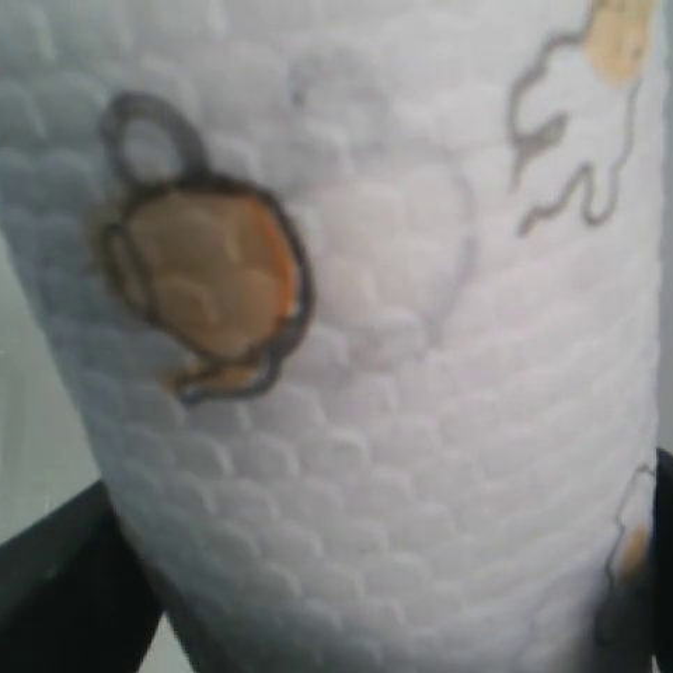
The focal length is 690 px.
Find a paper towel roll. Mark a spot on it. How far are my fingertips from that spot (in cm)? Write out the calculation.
Where the fingertips would meet: pixel (408, 490), depth ~ 12.0 cm
Paper towel roll: pixel (405, 487), depth ~ 6.5 cm
Ahead = object depth - fingertip depth = 6.5 - 12.0 = -5.5 cm
Right of the fingertips ~ 0.0 cm
Down from the fingertips ~ -1.5 cm
Straight-line distance = sqrt(ahead**2 + right**2 + down**2) = sqrt((-5.5)**2 + 0.0**2 + (-1.5)**2) = 5.7 cm
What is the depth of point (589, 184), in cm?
6.0
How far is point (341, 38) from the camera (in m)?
0.047
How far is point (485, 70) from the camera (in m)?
0.051
